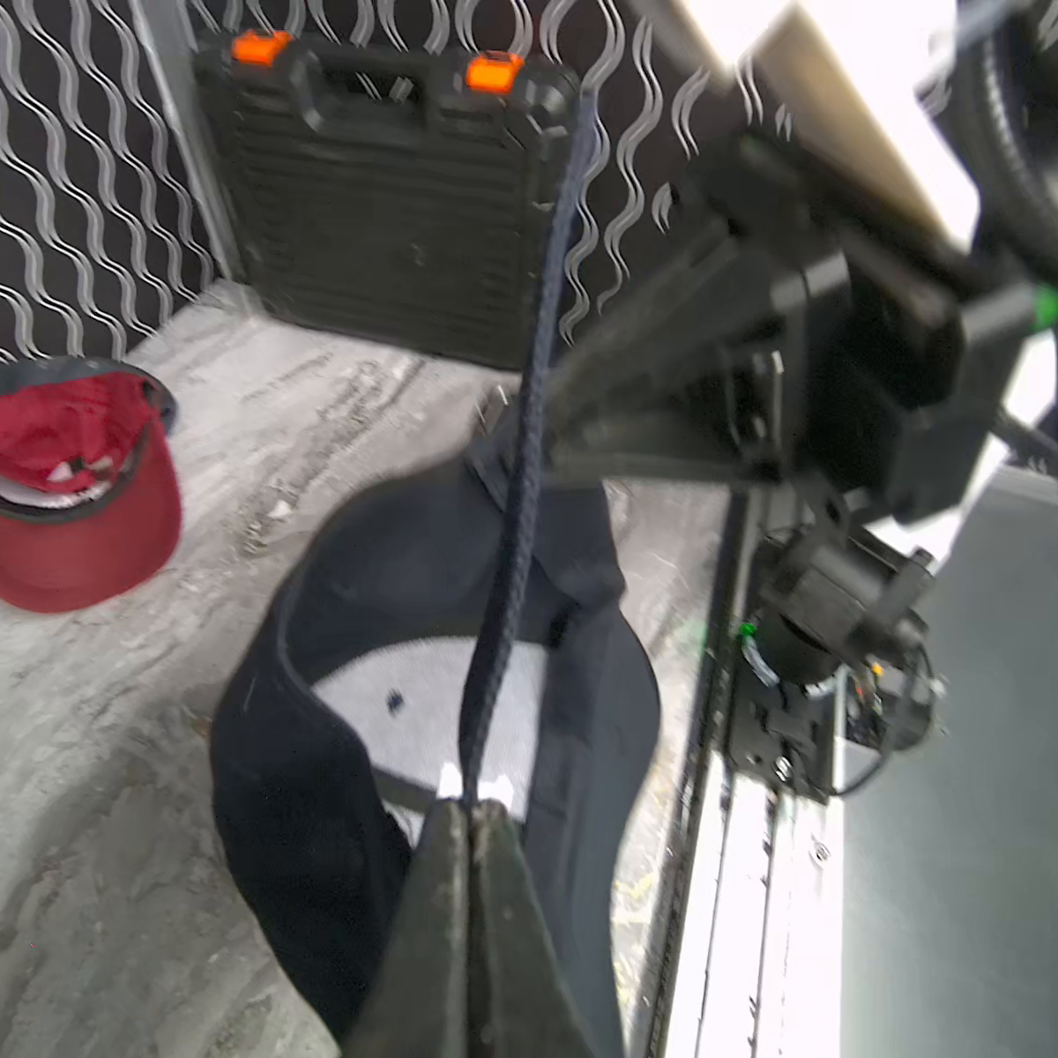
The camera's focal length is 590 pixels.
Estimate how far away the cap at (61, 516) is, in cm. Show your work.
Real span: about 21.0 cm
Edge pixels: (30, 386), (83, 607)
Span in pixels = sqrt((83 - 30)^2 + (607 - 386)^2) = 227 px
Depth = focal length * real span / span in pixels = 590 * 21.0 / 227 = 54.6 cm
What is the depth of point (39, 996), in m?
0.350
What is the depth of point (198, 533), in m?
0.557
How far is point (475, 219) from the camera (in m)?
0.564
